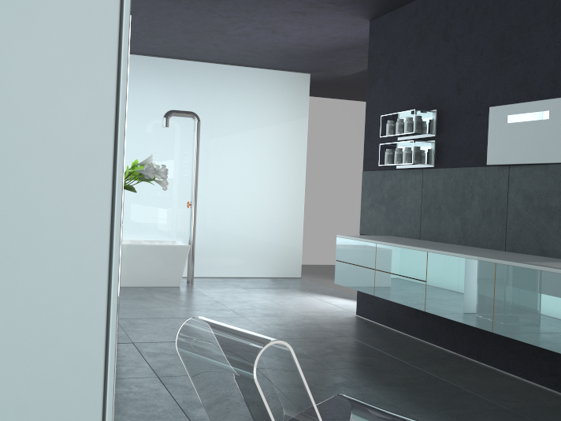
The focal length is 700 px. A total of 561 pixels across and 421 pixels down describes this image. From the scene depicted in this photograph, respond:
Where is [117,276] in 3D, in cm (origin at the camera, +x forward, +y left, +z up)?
(157, 37, -15)

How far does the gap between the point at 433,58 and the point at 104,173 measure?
6568mm

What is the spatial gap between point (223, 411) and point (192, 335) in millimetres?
402

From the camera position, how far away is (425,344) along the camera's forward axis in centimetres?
745

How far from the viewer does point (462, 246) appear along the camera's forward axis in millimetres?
6852

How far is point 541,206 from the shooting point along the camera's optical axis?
596 cm

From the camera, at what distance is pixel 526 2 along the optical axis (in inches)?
246

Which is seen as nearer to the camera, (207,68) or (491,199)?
(491,199)

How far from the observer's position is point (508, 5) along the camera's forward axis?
255 inches

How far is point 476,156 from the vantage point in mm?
6846

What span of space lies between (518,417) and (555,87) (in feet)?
8.86

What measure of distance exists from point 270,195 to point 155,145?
7.46 feet

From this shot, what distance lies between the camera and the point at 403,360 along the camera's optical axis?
6.62 meters

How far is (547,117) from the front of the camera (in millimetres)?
5876

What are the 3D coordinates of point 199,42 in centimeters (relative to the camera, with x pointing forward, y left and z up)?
(1061, 123, 257)

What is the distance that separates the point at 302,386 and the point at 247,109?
970cm

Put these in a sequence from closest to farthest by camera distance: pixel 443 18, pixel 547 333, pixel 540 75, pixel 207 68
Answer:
pixel 547 333
pixel 540 75
pixel 443 18
pixel 207 68

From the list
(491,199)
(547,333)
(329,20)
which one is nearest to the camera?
(547,333)

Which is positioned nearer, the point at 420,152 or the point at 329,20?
the point at 420,152

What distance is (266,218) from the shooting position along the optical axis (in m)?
12.7

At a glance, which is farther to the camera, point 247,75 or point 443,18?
point 247,75

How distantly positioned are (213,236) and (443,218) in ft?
19.0

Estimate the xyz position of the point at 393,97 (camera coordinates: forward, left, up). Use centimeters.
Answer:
(836, -135, 135)
